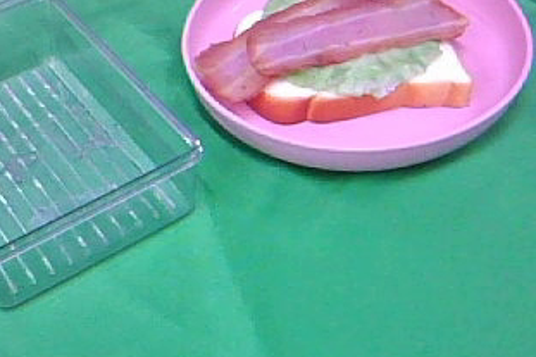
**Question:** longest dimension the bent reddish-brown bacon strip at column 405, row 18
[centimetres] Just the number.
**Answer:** 13.4

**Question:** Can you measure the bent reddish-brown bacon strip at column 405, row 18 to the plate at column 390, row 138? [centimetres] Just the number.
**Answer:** 8.3

